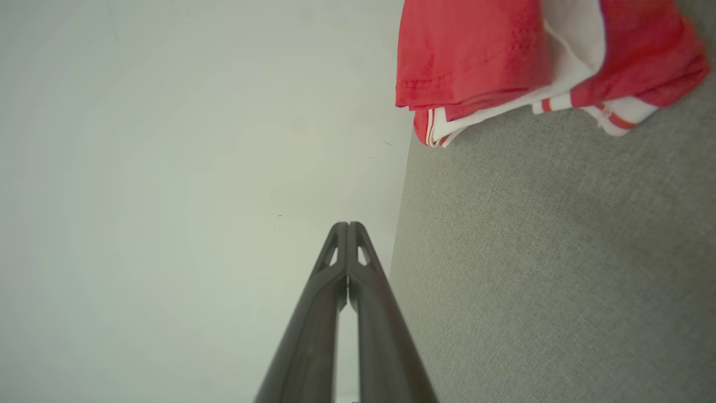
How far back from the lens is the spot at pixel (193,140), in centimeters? 53.8
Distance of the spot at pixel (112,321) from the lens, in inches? 29.7
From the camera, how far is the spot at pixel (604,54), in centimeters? 8.9
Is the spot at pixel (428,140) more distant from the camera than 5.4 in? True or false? True.
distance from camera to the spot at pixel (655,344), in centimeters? 10.0
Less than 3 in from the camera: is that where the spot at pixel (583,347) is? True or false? False.
